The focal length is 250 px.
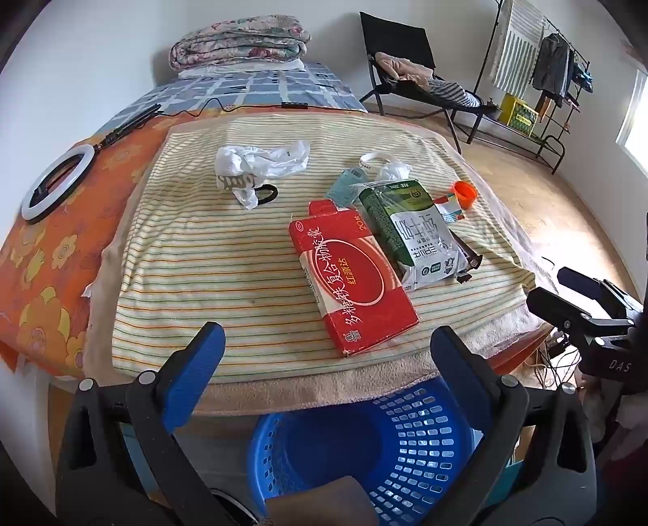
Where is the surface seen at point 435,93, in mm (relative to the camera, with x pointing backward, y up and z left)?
(-875, 736, -502)

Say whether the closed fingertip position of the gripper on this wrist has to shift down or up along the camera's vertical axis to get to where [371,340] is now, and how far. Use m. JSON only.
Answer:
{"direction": "down", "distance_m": 0.032}

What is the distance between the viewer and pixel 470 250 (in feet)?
0.861

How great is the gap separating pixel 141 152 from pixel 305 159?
37.0 cm

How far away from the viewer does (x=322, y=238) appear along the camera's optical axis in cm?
22.7

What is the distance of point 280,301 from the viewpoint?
0.215m

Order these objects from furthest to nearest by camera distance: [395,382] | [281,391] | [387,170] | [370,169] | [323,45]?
[323,45]
[370,169]
[387,170]
[395,382]
[281,391]

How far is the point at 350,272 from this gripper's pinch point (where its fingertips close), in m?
0.088

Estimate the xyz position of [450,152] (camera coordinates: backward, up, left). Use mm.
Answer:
(-504, 244, -300)

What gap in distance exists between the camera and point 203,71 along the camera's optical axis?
0.879 metres

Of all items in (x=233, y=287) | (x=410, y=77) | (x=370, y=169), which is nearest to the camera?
(x=233, y=287)

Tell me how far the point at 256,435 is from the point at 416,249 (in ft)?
0.786

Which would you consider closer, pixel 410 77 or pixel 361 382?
pixel 361 382

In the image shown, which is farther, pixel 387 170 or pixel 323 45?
pixel 323 45

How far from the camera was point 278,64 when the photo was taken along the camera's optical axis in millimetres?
985

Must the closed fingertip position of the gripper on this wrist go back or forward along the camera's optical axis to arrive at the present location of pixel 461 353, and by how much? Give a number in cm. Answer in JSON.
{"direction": "back", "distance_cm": 5.3}

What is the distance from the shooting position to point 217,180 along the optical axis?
258mm

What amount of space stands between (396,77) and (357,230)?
1134 millimetres

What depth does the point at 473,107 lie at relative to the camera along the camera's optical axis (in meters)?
0.893

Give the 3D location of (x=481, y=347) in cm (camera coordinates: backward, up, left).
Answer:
(-21.0, -9.6, -16.3)

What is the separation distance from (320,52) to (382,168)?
5.261ft

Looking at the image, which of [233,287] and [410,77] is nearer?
[233,287]

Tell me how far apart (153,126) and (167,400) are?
648 mm

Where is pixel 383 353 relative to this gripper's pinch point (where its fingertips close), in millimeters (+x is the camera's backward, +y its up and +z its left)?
(-65, -48, -50)

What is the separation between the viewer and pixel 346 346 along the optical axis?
0.180 m

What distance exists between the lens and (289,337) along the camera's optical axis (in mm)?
196

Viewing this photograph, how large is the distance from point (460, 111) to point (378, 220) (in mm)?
2089
